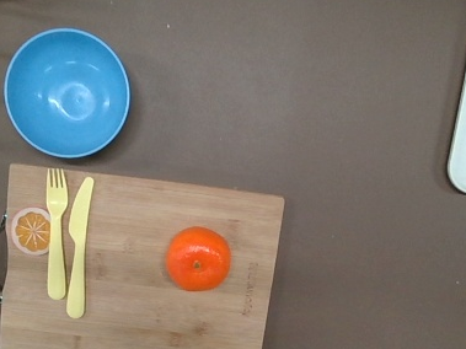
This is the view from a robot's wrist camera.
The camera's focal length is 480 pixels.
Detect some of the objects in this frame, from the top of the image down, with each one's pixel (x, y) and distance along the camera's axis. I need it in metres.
1. blue bowl: [67, 92]; 0.550 m
2. yellow fork: [57, 199]; 0.565 m
3. yellow knife: [78, 221]; 0.572 m
4. orange slice: [30, 229]; 0.572 m
5. orange tomato: [197, 258]; 0.525 m

